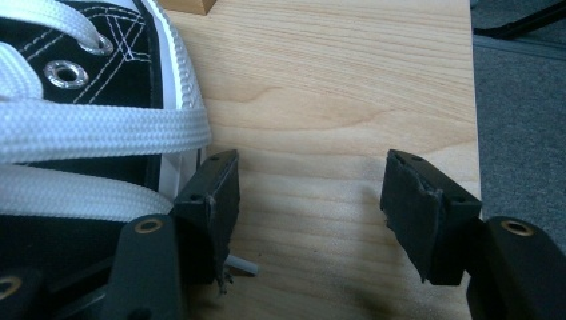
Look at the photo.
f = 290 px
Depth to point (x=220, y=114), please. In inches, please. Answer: 5.3 in
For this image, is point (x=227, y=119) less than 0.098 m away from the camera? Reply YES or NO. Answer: NO
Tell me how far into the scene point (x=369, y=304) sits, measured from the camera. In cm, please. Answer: 9.4 cm
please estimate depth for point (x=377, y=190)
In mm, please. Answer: 113 mm
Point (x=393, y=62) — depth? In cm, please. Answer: 14.8 cm
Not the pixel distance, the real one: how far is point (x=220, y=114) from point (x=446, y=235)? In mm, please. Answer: 102 mm
